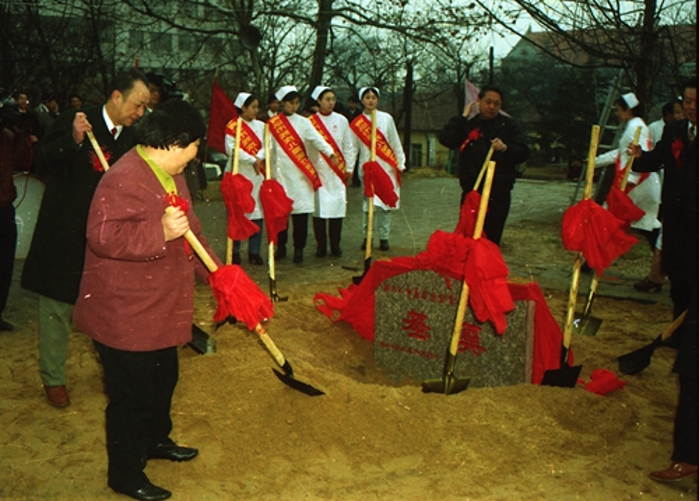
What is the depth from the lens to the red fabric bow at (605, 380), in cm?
475.0
